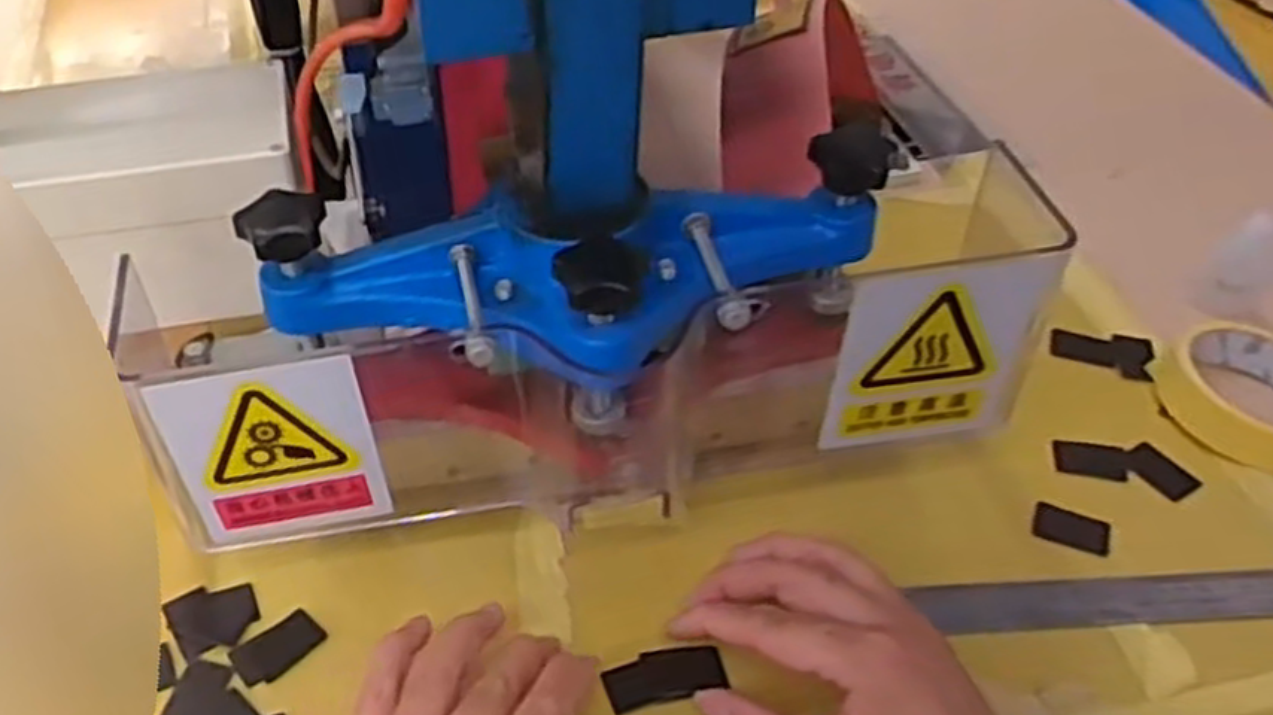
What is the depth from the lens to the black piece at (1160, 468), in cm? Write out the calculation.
Opposite edges: (1129, 449), (1191, 495)
Physical span parallel to the image plane ~ 4.1 cm
Apparent span = sqrt((1191 - 1129)**2 + (495 - 449)**2) = 77 px
Focal length ~ 1080 px
Distance = focal length * physical span / apparent span = 1080 * 4.1 / 77 = 57.5 cm
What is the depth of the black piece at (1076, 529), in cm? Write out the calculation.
Opposite edges: (1032, 517), (1111, 542)
Physical span parallel to the image plane ~ 4.2 cm
Apparent span = sqrt((1111 - 1032)**2 + (542 - 517)**2) = 83 px
Distance = focal length * physical span / apparent span = 1080 * 4.2 / 83 = 54.7 cm
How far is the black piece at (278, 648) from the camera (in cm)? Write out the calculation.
Opposite edges: (237, 674), (319, 624)
Physical span parallel to the image plane ~ 4.5 cm
Apparent span = sqrt((319 - 237)**2 + (674 - 624)**2) = 96 px
Distance = focal length * physical span / apparent span = 1080 * 4.5 / 96 = 50.6 cm
